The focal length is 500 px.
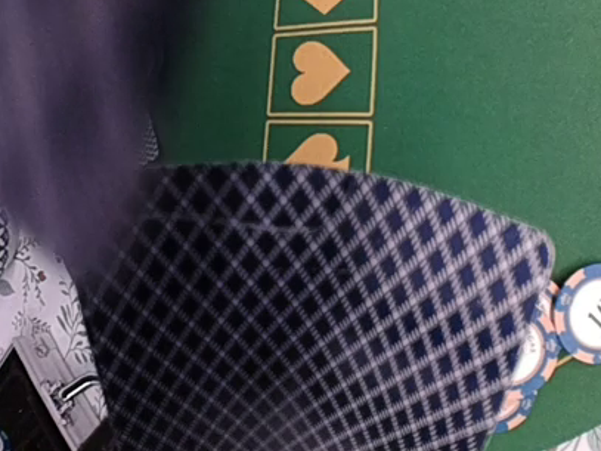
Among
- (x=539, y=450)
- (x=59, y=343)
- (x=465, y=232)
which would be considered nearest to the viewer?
(x=465, y=232)

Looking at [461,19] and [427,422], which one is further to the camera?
[461,19]

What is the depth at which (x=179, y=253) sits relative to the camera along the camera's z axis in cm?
5.9

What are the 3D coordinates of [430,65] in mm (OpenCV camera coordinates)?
(58, -70, 211)

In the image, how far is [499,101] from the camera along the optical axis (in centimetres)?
19.8

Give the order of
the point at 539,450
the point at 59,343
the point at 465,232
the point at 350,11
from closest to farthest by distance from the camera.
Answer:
the point at 465,232 < the point at 539,450 < the point at 350,11 < the point at 59,343

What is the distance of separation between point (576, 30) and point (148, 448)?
0.700ft

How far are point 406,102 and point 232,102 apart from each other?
0.093m

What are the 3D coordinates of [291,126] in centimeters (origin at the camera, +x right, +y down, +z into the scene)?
(-0.4, -4.8, 24.1)

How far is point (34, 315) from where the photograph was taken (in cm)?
33.9

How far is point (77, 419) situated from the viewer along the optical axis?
0.955 feet

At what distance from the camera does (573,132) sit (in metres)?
0.185

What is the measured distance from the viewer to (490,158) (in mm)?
201

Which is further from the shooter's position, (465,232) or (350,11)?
(350,11)

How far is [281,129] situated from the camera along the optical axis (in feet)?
0.799

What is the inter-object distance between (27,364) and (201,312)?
11.81 inches

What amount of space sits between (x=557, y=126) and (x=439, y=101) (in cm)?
5.3

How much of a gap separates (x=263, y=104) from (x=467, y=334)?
21.1 cm

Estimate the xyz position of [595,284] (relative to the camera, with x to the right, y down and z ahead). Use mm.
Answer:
(117, 26, 177)

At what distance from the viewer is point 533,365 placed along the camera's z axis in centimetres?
17.9

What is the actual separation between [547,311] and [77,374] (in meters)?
0.293

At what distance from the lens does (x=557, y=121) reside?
188mm

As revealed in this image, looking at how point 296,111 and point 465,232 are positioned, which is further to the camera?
point 296,111
